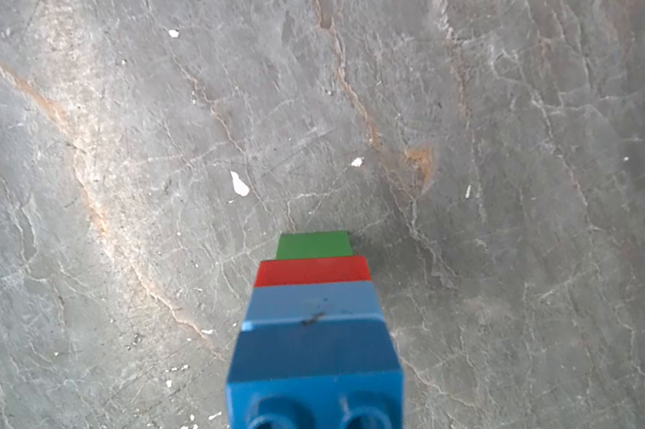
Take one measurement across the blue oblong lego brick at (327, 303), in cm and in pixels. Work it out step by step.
Real span ~ 3.1 cm
Edges: (247, 309), (378, 300)
Apparent span = sqrt((378 - 247)**2 + (309 - 300)**2) = 131 px
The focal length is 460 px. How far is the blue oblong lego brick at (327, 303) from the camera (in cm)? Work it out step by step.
Depth = focal length * real span / apparent span = 460 * 3.1 / 131 = 10.9 cm
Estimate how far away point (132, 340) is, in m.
0.23
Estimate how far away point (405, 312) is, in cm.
22.8
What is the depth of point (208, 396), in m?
0.24
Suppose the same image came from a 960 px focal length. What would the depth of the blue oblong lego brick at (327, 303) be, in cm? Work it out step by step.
Depth = focal length * real span / apparent span = 960 * 3.1 / 131 = 22.7 cm
